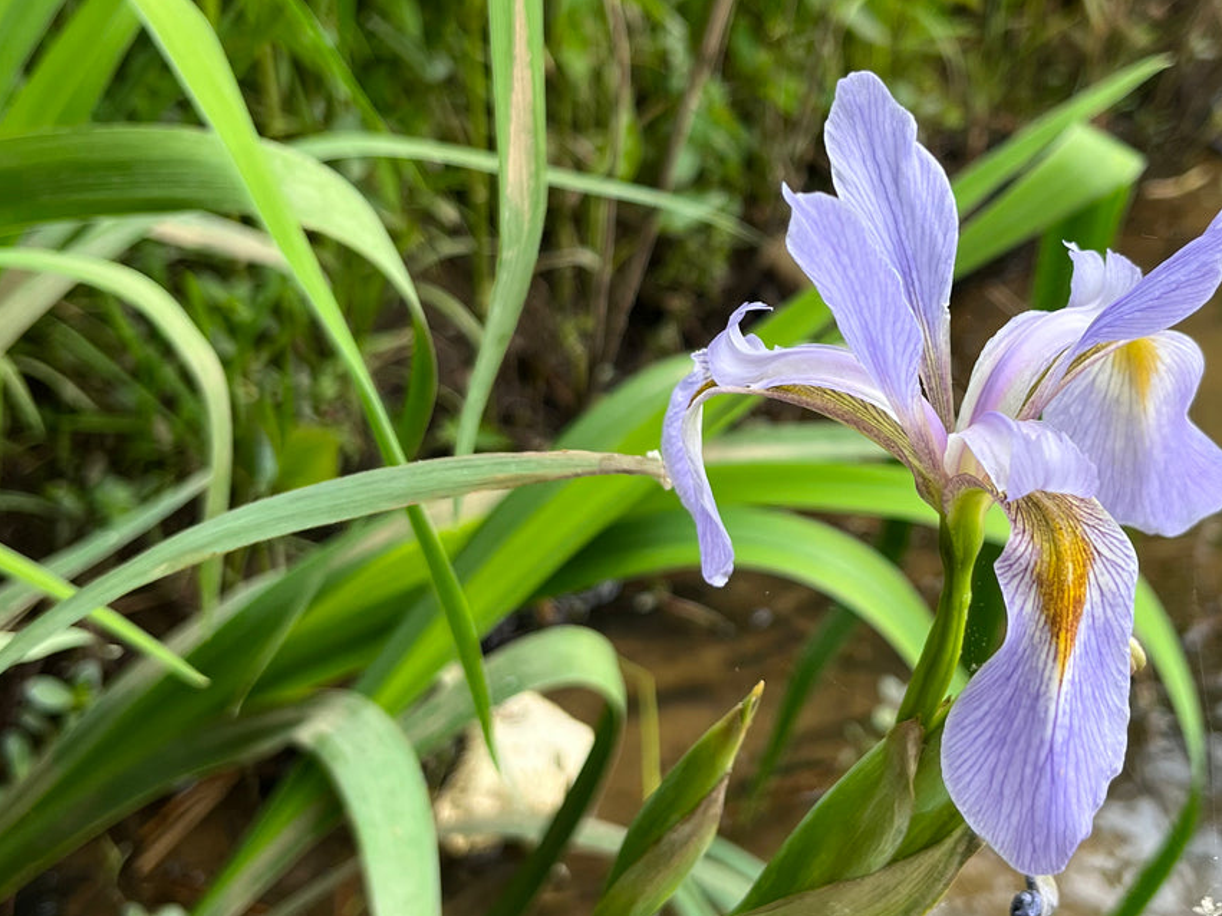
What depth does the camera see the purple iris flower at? 27.9 centimeters.
